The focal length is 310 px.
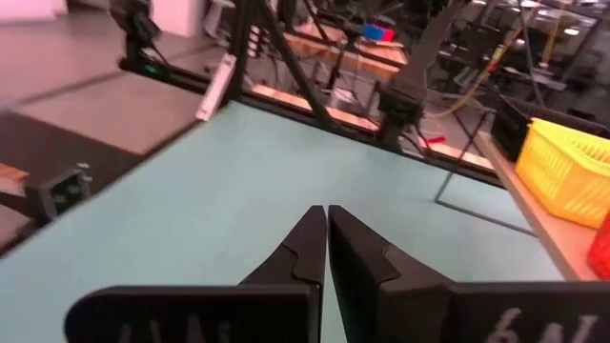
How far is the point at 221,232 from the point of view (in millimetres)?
372

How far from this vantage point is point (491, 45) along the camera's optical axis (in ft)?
12.231

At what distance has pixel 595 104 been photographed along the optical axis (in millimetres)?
3933

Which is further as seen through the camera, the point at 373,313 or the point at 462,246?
the point at 462,246

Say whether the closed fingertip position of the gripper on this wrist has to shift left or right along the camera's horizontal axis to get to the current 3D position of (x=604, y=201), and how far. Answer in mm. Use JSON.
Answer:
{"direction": "right", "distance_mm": 264}

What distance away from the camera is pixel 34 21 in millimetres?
3324

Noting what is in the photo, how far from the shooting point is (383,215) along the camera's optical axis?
1.598 ft

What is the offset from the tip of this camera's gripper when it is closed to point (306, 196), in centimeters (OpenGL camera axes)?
(-0.6, -2.0, -36.9)

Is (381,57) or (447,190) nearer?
(447,190)

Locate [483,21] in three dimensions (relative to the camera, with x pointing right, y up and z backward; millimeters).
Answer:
(2330, 1946, -3972)

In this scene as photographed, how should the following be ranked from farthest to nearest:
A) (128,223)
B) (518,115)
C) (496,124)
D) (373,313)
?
(496,124) → (518,115) → (128,223) → (373,313)

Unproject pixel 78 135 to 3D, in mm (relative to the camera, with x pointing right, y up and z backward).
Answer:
(-1263, 202, -1722)

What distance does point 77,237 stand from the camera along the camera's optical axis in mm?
315

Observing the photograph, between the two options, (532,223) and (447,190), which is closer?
(532,223)

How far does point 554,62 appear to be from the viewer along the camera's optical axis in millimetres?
4002

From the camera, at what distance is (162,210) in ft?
1.243

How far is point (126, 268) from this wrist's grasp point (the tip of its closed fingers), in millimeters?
277

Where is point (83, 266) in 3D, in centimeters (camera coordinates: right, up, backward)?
(-21.0, -9.0, -29.2)

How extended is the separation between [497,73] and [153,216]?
14.439 ft

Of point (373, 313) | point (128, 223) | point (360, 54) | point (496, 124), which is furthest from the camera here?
point (360, 54)

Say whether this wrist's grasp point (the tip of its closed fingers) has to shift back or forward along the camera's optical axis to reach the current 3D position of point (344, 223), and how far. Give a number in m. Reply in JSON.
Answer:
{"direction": "back", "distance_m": 0.019}

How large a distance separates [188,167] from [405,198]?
365 mm

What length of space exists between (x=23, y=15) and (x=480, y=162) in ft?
14.498

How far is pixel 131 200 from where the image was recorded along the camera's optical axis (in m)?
0.377

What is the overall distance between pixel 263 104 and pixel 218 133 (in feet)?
0.594

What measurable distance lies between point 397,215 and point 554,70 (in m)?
4.929

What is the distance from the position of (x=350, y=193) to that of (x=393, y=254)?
1.464 feet
